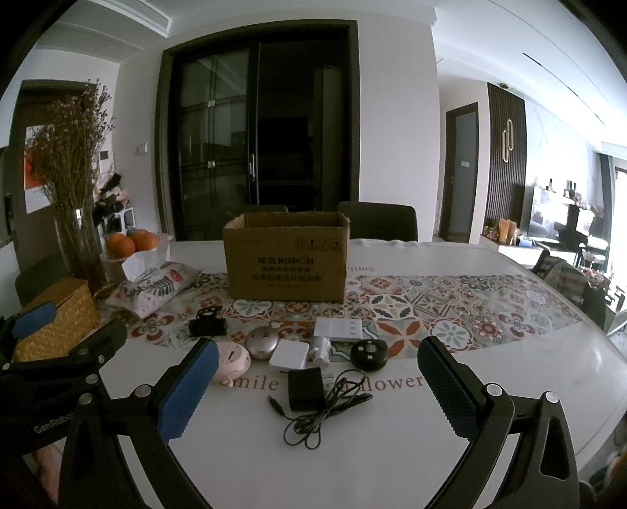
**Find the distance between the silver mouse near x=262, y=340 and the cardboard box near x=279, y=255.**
About 16.3 centimeters

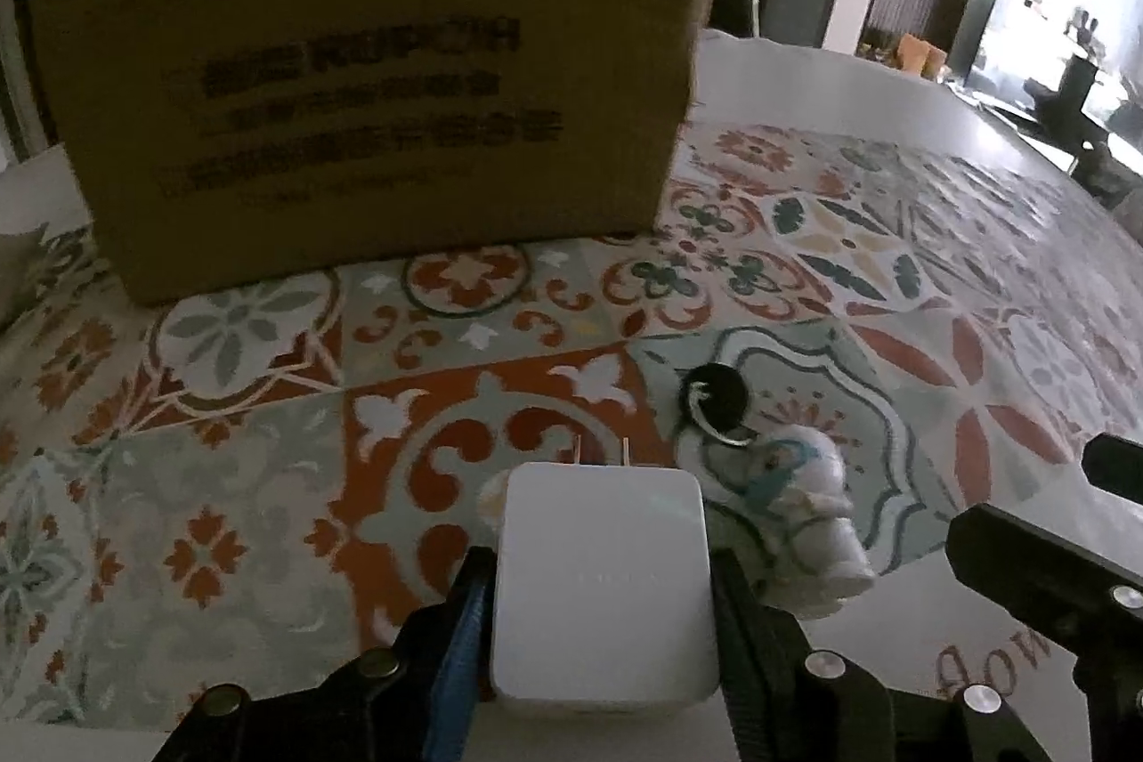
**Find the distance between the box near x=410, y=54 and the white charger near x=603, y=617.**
About 16.3 centimeters

